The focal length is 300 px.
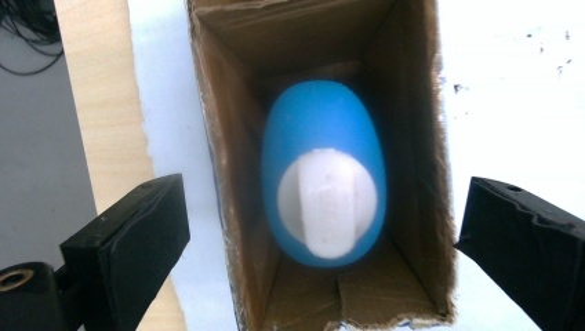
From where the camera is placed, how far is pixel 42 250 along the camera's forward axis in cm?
105.6

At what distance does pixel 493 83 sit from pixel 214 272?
32.9cm

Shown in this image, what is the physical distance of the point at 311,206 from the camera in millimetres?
91

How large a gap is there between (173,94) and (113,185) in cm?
12.5

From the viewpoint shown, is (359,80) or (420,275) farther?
(359,80)

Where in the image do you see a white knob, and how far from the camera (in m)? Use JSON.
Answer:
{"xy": [329, 203], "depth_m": 0.090}

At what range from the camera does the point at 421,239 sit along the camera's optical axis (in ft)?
0.488

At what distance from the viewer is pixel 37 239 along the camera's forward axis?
105.5 centimetres

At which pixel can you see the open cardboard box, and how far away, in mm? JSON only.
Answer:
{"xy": [228, 166], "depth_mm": 138}

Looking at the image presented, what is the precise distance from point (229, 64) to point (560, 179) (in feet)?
1.018

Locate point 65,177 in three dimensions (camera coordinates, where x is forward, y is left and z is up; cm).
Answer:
(102.6, 78.6, -3.9)

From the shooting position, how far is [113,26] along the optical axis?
1.014 ft

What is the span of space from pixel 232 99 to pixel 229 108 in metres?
0.010

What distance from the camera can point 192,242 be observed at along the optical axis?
1.031ft

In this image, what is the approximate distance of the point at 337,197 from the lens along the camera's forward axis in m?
0.090

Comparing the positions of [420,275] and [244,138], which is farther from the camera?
[244,138]

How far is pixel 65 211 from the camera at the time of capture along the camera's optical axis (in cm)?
103.6

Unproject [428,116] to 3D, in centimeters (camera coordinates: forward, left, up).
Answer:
(12.7, -5.8, 2.1)

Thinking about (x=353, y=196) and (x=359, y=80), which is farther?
(x=359, y=80)
